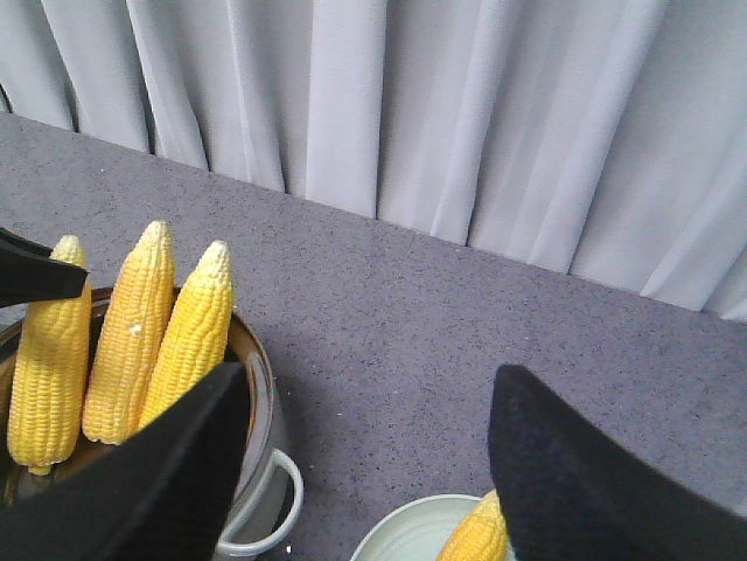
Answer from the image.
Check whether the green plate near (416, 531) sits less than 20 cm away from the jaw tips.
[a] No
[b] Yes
a
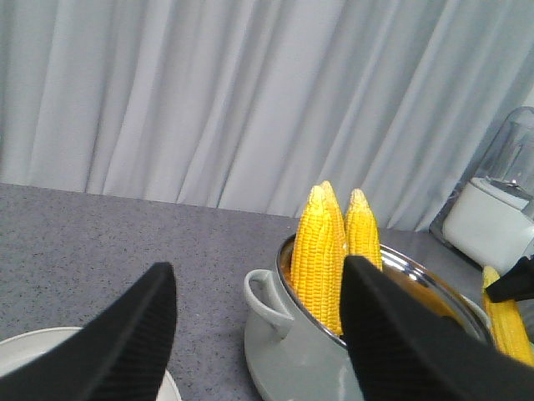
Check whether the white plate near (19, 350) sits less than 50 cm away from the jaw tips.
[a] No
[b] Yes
b
